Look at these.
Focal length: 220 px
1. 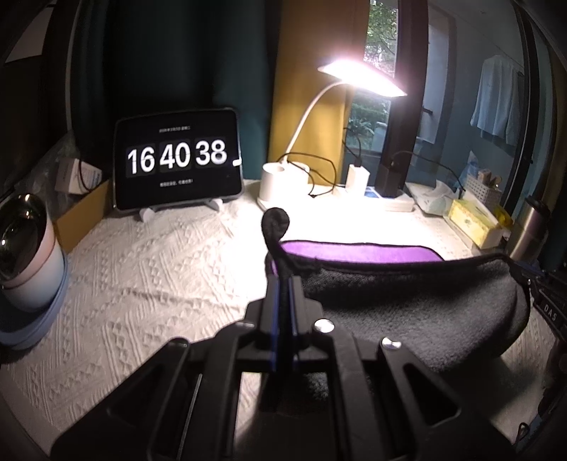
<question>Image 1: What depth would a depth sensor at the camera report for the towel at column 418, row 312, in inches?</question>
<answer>5 in</answer>
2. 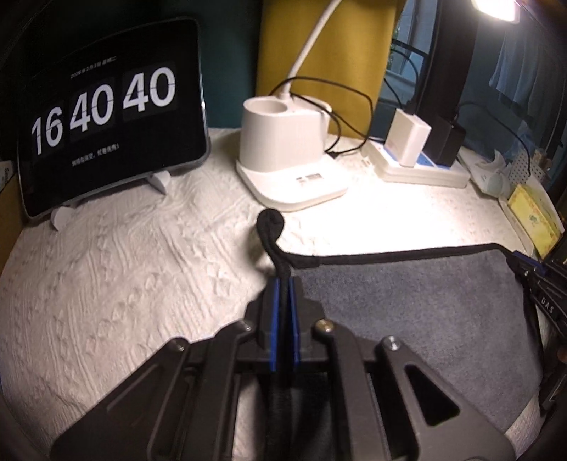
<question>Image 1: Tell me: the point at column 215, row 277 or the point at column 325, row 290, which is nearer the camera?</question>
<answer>the point at column 325, row 290</answer>
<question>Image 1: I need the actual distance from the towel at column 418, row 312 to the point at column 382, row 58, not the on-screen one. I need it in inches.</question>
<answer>120 in</answer>
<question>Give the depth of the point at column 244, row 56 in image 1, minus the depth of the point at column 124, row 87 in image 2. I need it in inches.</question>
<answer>7 in</answer>
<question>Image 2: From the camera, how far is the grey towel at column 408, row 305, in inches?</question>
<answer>5 in</answer>
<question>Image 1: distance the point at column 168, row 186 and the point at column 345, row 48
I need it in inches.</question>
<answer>16 in</answer>
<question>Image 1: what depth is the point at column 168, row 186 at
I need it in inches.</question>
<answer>14 in</answer>
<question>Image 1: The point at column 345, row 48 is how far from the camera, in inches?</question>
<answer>11 in</answer>
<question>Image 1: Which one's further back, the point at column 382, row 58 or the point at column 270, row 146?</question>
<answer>the point at column 382, row 58</answer>
